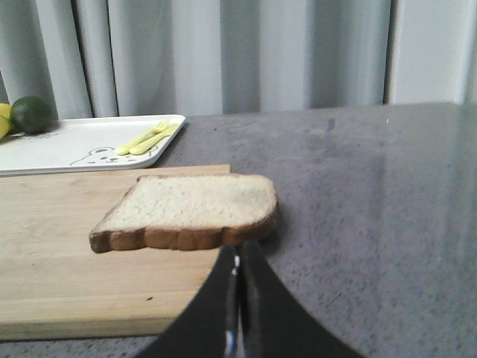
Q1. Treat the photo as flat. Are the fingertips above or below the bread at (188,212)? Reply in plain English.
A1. The fingertips appear below the bread at (188,212) in the photo.

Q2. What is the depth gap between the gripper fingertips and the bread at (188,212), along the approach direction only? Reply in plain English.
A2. Measured along the approach axis, the fingertips are short of the bread at (188,212) by 6.5in.

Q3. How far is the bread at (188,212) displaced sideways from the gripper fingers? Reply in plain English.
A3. The arm's lateral step to align the jaws with the bread at (188,212) is 1.7in to the left.

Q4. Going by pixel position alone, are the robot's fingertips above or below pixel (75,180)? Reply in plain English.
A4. The robot's fingertips appear below pixel (75,180) in the camera image.

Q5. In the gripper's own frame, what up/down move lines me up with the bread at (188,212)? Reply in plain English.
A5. The up/down offset of the bread at (188,212) from the tool axis, in the gripper's own frame, is 2.5in down.

